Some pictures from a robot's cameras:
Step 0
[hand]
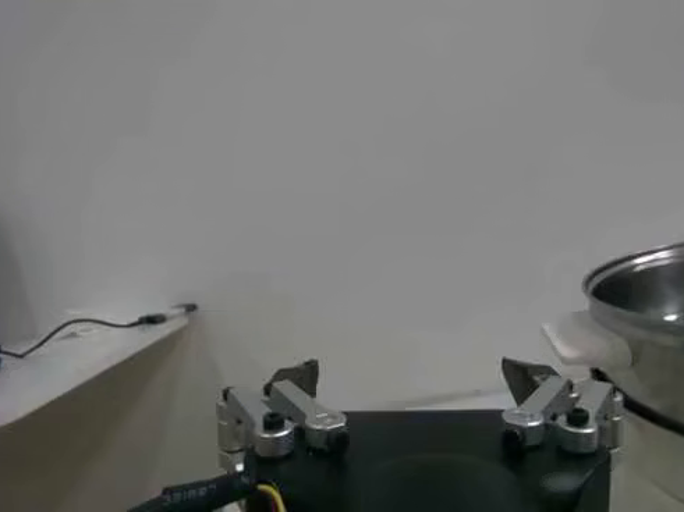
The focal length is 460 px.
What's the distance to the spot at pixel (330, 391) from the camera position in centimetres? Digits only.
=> 72.5
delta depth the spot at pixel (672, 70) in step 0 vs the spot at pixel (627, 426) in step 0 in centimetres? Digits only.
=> 27.8
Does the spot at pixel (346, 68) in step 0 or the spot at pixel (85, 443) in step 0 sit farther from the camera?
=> spot at pixel (85, 443) in step 0
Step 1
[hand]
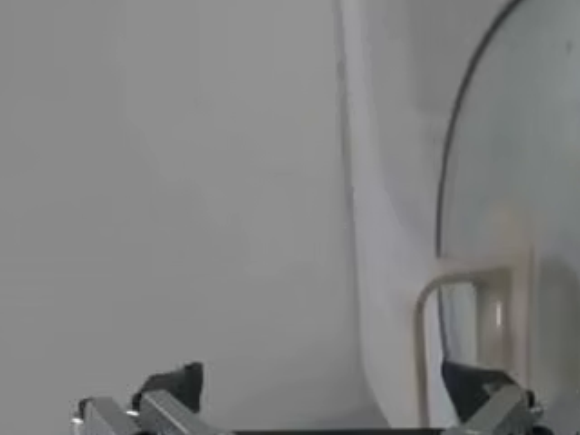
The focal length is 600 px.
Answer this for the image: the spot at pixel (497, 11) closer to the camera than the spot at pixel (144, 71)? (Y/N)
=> Y
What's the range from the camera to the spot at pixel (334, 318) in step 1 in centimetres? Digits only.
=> 67.1
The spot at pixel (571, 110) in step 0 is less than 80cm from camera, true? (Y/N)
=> Y
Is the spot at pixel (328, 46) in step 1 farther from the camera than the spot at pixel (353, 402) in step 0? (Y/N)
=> N
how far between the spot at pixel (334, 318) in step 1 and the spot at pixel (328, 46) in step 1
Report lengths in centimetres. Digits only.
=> 29.4
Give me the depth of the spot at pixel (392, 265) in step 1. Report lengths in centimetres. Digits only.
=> 50.3
